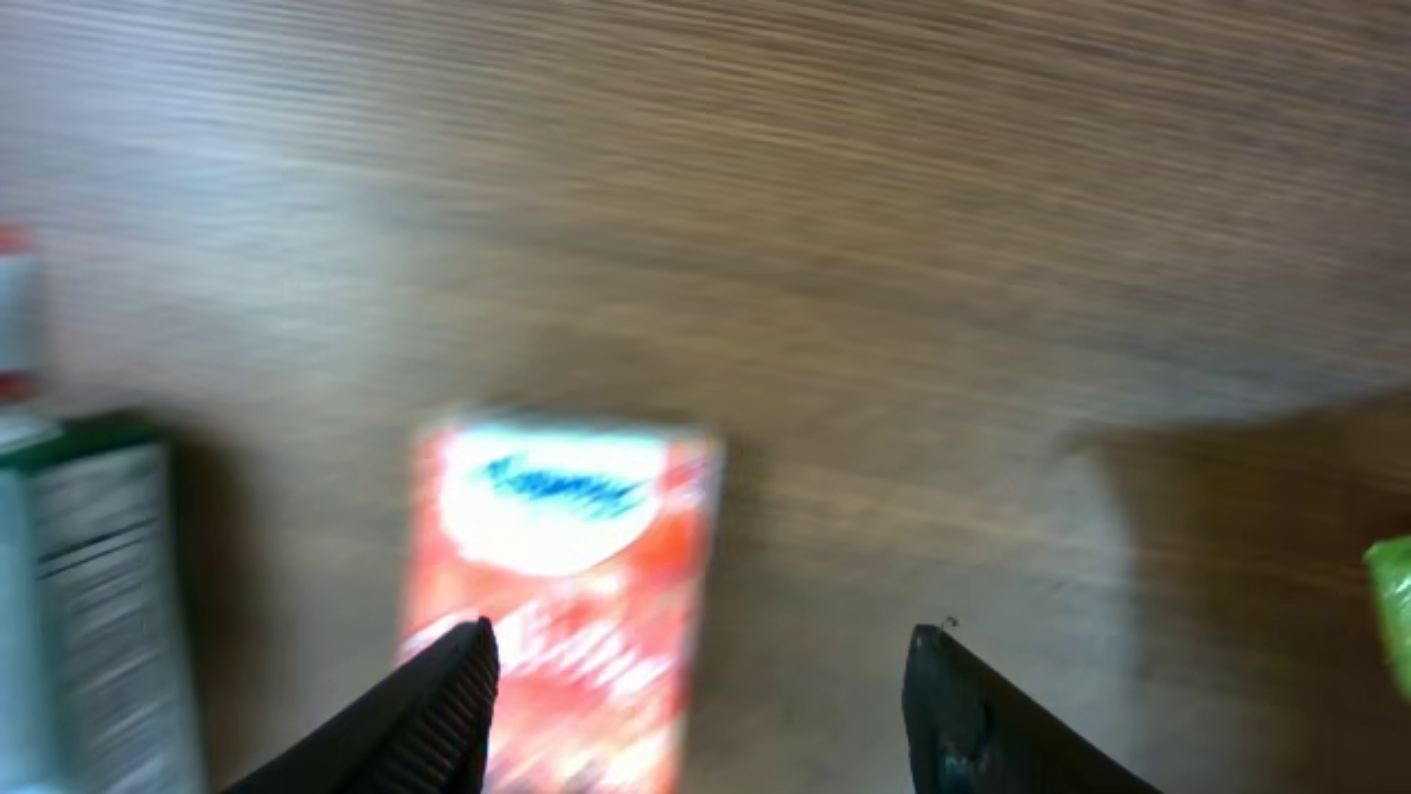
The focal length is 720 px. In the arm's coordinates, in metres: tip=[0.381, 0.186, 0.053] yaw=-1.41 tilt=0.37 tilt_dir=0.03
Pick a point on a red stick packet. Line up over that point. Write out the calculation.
Red stick packet: at (565, 508)
Where the gripper would land: (687, 554)
Error right in the image: about -0.024 m
Error up in the image: about 0.009 m
Image right, in the arm's axes = (cos(yaw), sin(yaw)) = (cos(-1.41), sin(-1.41)) = (0.160, -0.987)
Image up, in the arm's axes = (-sin(yaw), cos(yaw)) = (0.987, 0.160)
Move = error right * image right + error up * image up = -0.024 * (0.160, -0.987) + 0.009 * (0.987, 0.160) = (0.005, 0.025) m
New position = tip + move = (0.381, 0.186) + (0.005, 0.025) = (0.386, 0.211) m
Length of the move = sqrt(0.005^2 + 0.025^2) = 0.025 m
Lined up to begin with (within 0.02 m)? 0.025 >= 0.02, so no
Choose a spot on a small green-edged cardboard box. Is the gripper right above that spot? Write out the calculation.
Small green-edged cardboard box: at (95, 673)
Where the gripper would land: (687, 554)
Error right in the image: about -0.117 m
Error up in the image: about -0.025 m
Image right, in the arm's axes = (cos(yaw), sin(yaw)) = (cos(-1.41), sin(-1.41)) = (0.160, -0.987)
Image up, in the arm's axes = (-sin(yaw), cos(yaw)) = (0.987, 0.160)
Move = error right * image right + error up * image up = -0.117 * (0.160, -0.987) + (-0.025) * (0.987, 0.160) = (-0.043, 0.111) m
New position = tip + move = (0.381, 0.186) + (-0.043, 0.111) = (0.338, 0.297) m
Length of the move = sqrt((-0.043)^2 + 0.111^2) = 0.119 m
Lined up (within 0.02 m)? 0.119 >= 0.02, so no
